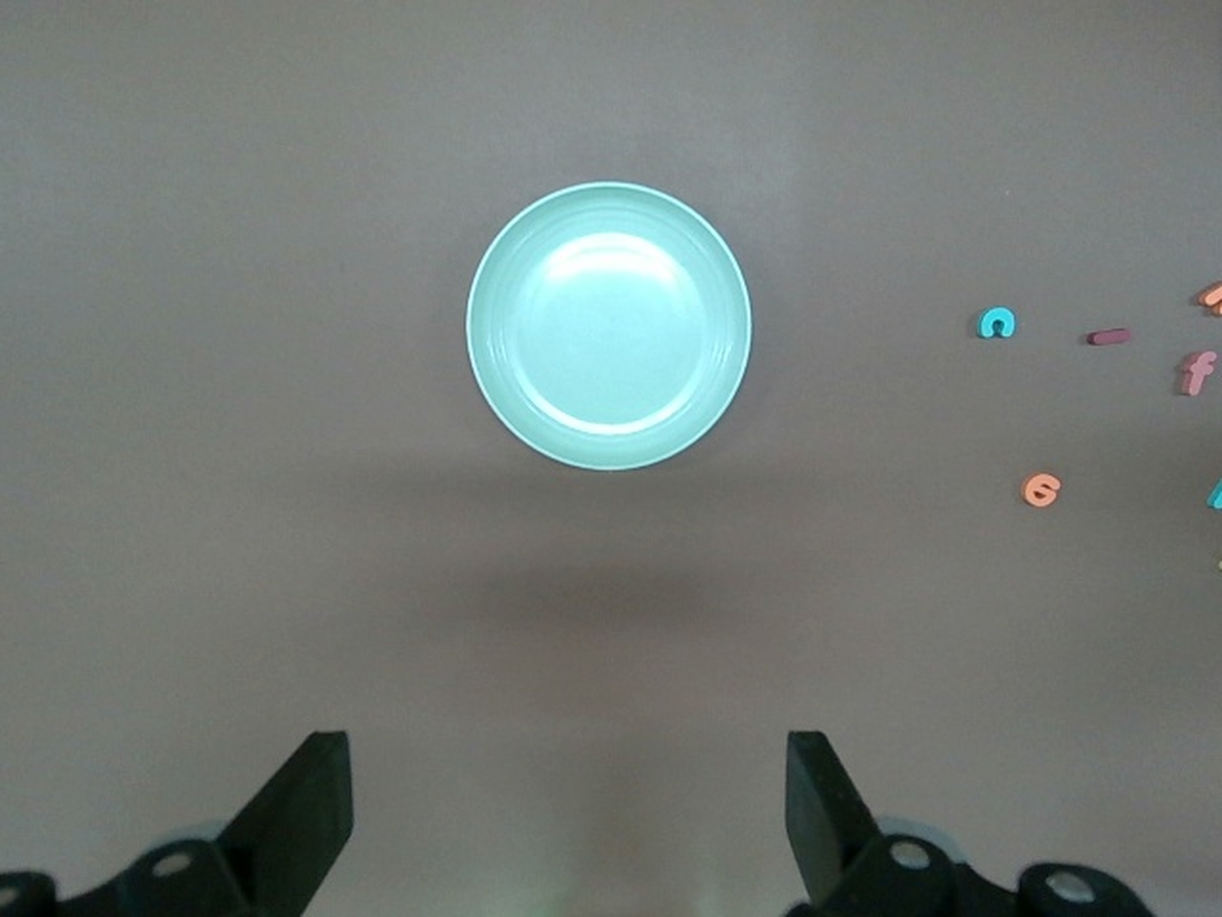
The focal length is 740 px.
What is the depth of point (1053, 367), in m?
0.55
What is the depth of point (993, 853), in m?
0.64
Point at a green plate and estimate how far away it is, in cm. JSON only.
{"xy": [608, 306], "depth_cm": 53.0}
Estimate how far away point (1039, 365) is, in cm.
54.9
